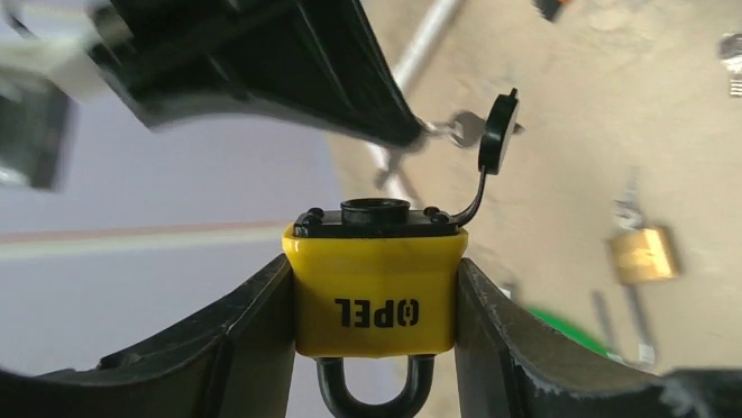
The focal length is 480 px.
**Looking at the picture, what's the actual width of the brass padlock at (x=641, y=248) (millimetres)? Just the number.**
52

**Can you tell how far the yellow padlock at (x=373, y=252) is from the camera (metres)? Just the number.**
0.123

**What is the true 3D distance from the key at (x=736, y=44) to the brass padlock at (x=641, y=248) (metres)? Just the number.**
0.185

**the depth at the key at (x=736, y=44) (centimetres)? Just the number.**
38.3

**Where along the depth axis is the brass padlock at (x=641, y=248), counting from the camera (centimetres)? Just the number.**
43.6

